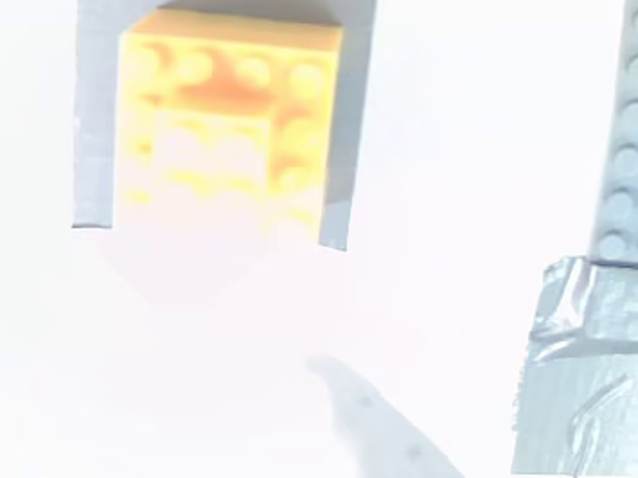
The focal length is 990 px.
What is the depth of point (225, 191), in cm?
14.3
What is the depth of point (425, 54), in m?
0.157
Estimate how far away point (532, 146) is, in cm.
15.9
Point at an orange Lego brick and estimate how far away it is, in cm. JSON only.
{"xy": [223, 94], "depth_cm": 14.4}
